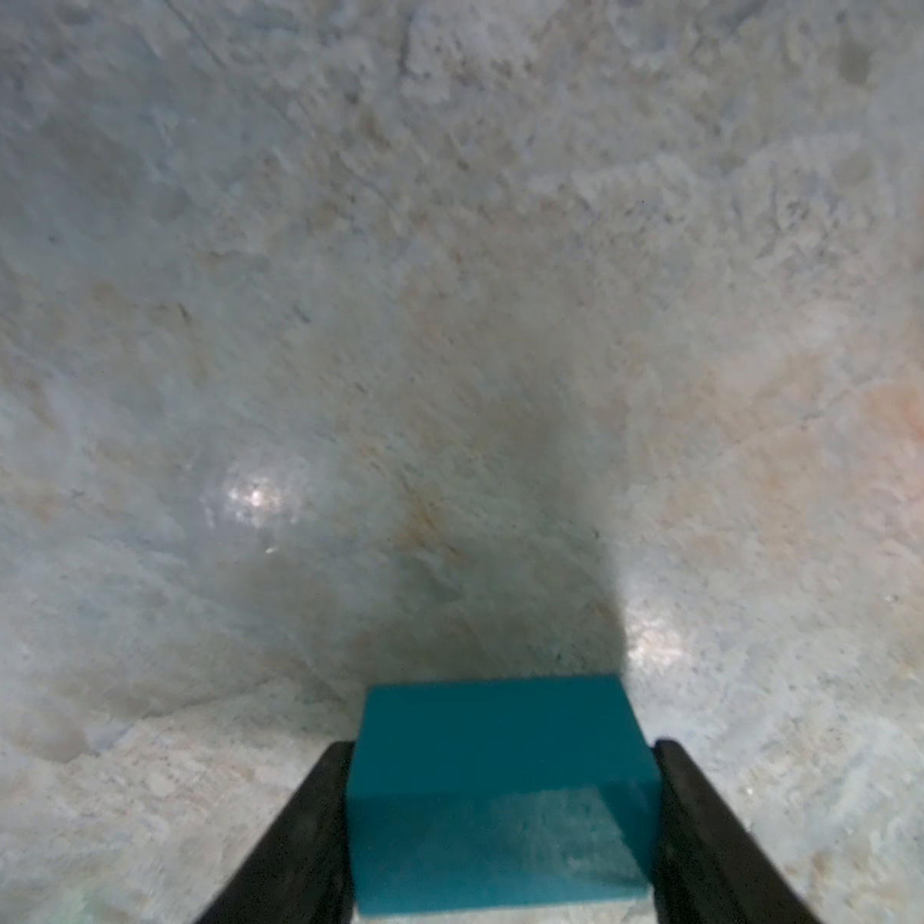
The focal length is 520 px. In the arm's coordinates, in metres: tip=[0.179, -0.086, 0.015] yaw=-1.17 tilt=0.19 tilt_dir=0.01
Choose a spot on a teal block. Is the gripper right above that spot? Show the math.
Teal block: at (503, 787)
Going straight down, the gripper lands at: (501, 764)
Gap right in the picture: about -0.002 m
Gap up in the picture: about 0.012 m (as if seen from straight overhead; perspective puts the point's pixel below the landing spot)
Picture right, in the arm's axes = (cos(yaw), sin(yaw)) = (cos(-1.17), sin(-1.17)) = (0.390, -0.921)
Picture up, in the arm's axes = (-sin(yaw), cos(yaw)) = (0.921, 0.390)
Move = gap right * picture right + gap up * picture up = -0.002 * (0.390, -0.921) + 0.012 * (0.921, 0.390) = (0.010, 0.007) m
Target = tip + move = (0.179, -0.086) + (0.010, 0.007) = (0.189, -0.079) m
Length of the move = sqrt(0.010^2 + 0.007^2) = 0.012 m
Lined up (within 0.02 m)? 0.012 < 0.02, so yes
